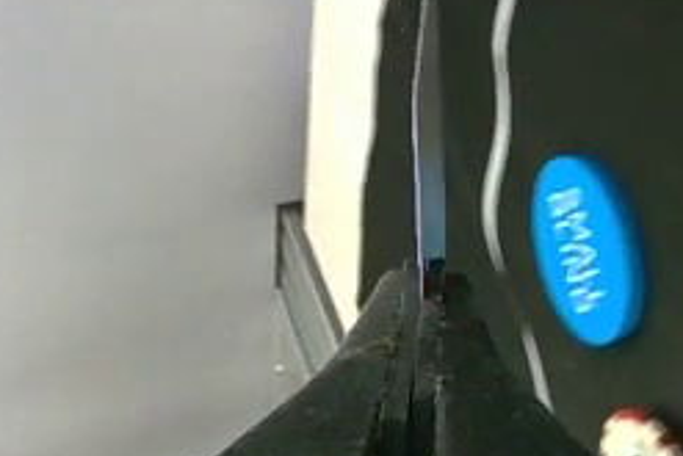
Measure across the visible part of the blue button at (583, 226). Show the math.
Real size ≈ 5.0 cm
Endpoints: (573, 156), (602, 345)
Apparent size = √((602 - 573)² + (345 - 156)²) = 191 px
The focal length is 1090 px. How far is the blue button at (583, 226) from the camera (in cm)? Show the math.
Depth = focal length · real size / apparent size = 1090 · 5.0 / 191 = 28.5 cm
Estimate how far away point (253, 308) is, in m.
0.74
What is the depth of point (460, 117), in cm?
36.4
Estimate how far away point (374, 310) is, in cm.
12.4
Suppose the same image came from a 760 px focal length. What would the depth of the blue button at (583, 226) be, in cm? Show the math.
Depth = focal length · real size / apparent size = 760 · 5.0 / 191 = 19.9 cm
